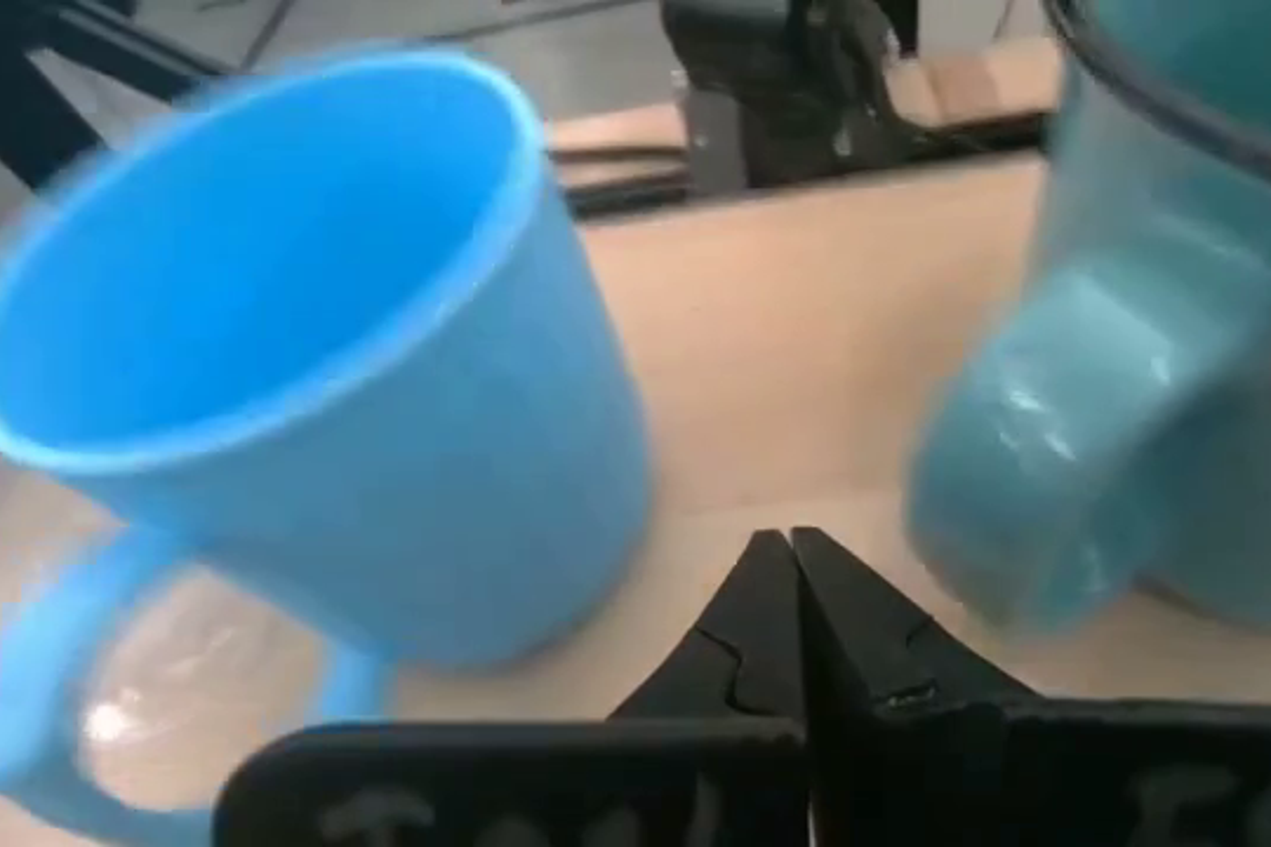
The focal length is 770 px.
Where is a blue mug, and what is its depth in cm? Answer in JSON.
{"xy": [288, 351], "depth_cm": 15.2}
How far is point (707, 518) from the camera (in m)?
0.16
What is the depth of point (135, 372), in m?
0.12
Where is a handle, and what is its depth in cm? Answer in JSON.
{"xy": [36, 671], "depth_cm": 8.4}
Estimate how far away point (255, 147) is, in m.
0.13
